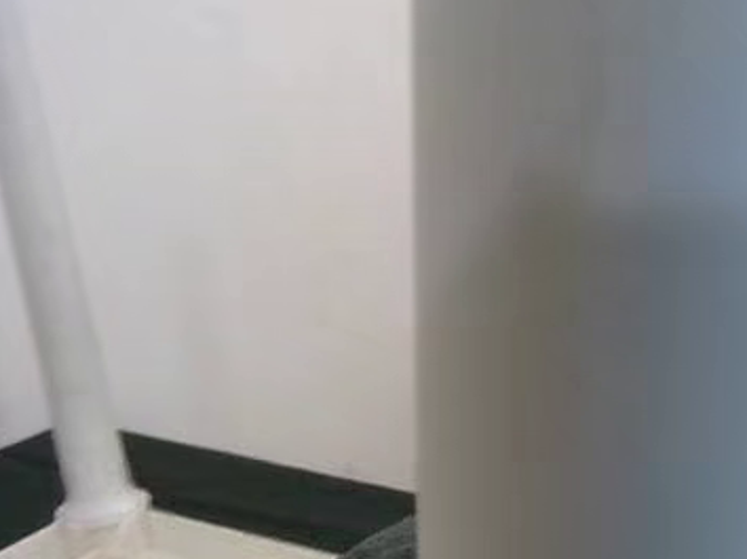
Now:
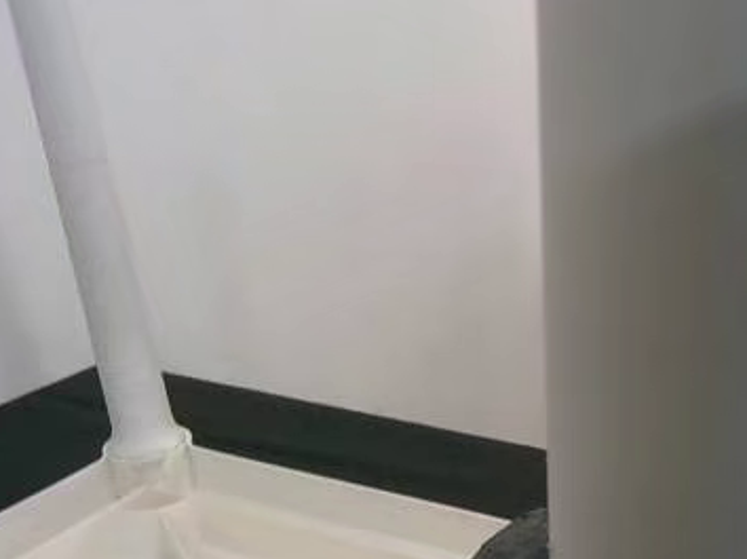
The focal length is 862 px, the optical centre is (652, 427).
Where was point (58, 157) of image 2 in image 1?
[21, 228]
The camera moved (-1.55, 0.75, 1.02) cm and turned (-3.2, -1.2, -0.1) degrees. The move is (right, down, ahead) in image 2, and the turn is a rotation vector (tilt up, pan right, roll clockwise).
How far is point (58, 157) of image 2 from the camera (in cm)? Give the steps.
Match in image 1: (21, 228)
Lens distortion: small
Without the rotation = (21, 228) rotated by (3.2, 1.2, 0.1) degrees = (40, 179)
Parallax in y = 179 - 157 = 22 px
Pixels from centre = 179 - 427 = -248 px
Depth = (focal length * move down - pixels from centre * move ahead) / parallax = (862 * 0.75 - (-248) * 1.02) / 22 = (646.5 - (-252.96)) / 22 = 899.46 / 22 = 40.9 cm
